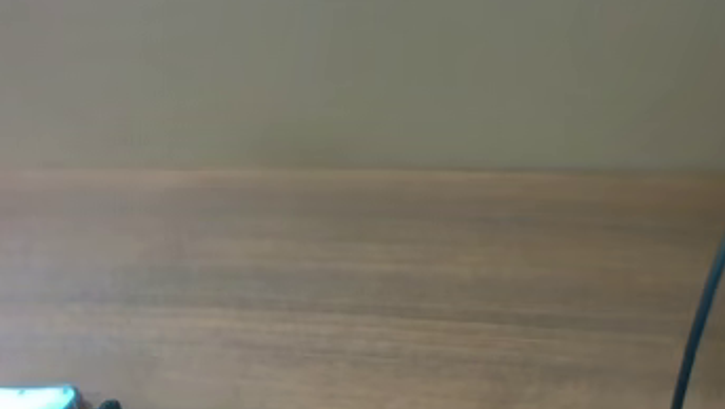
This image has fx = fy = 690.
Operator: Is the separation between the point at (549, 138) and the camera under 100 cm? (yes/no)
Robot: yes
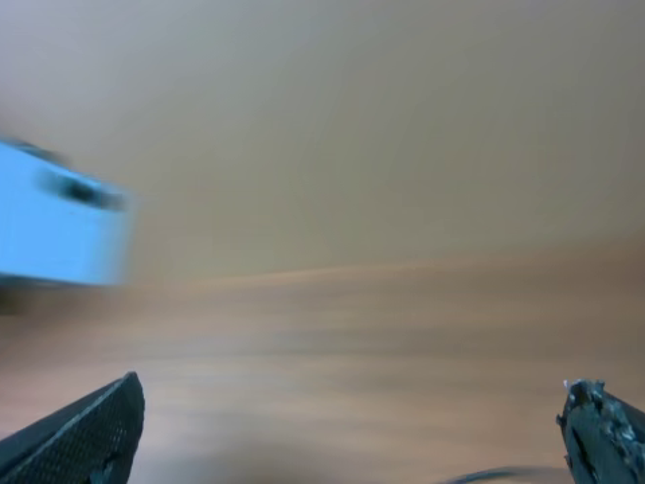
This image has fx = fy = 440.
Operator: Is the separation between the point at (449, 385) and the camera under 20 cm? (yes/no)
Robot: no
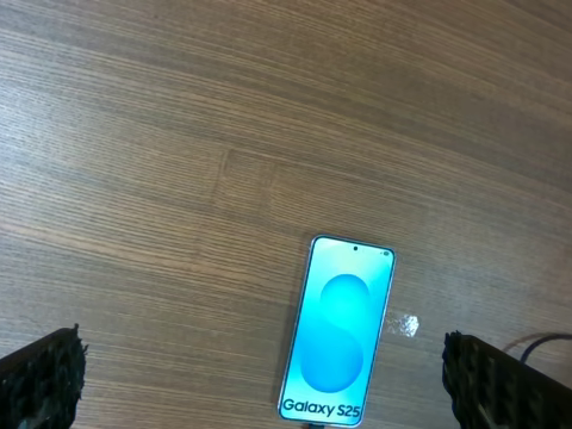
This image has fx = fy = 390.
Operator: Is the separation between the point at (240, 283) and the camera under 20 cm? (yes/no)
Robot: no
